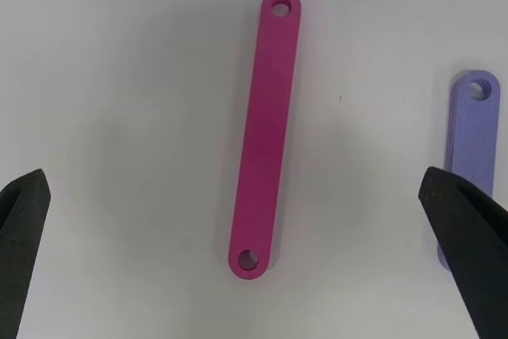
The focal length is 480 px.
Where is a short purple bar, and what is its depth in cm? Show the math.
Pixel: (472, 126)
Endpoints: (447, 130), (497, 133)
Apparent size = sqrt((497 - 447)^2 + (133 - 130)^2) = 50 px
Physical size: about 2.0 cm
Distance from the camera = focal length * physical size / apparent size = 480 * 2.0 / 50 = 19.2 cm
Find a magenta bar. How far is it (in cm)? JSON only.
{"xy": [265, 133], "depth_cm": 20.8}
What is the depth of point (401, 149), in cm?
21.3
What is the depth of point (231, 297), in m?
0.214
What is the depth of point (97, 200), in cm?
22.2
